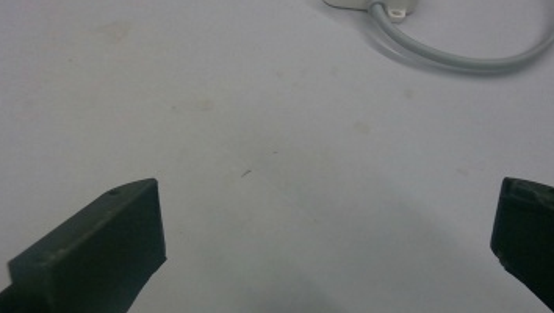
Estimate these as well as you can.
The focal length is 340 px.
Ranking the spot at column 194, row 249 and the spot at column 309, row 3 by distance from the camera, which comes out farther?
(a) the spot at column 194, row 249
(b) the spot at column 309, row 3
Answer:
b
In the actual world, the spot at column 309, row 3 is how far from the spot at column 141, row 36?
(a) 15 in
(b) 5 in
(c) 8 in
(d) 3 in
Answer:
b
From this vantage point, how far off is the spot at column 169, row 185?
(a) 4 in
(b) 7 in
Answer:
b
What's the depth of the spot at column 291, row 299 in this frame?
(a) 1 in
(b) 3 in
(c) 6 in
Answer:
c
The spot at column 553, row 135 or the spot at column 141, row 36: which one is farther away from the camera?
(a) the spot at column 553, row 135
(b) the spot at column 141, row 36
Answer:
b
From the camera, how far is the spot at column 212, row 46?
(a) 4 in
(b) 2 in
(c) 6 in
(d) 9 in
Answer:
d
